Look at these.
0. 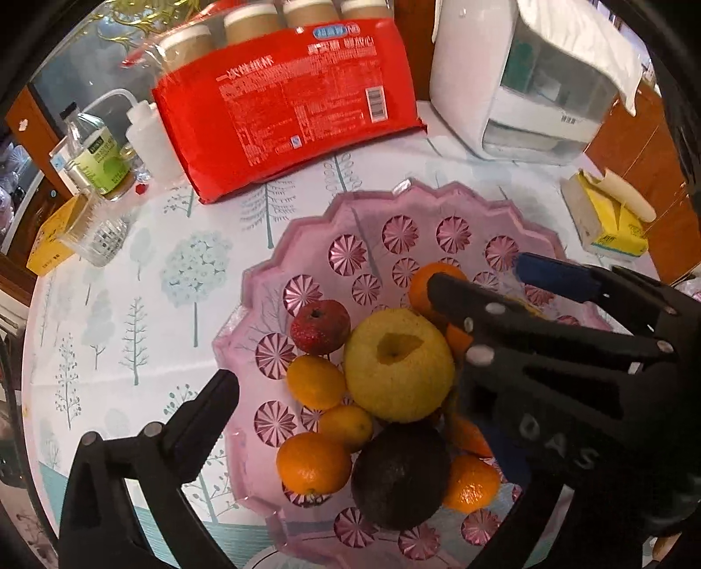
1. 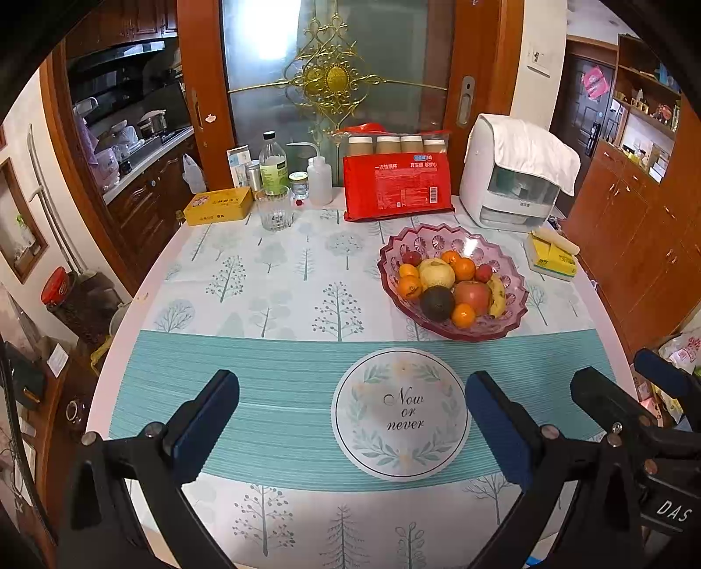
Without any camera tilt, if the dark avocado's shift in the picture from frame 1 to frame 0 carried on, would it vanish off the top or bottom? bottom
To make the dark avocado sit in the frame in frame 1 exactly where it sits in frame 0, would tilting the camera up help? yes
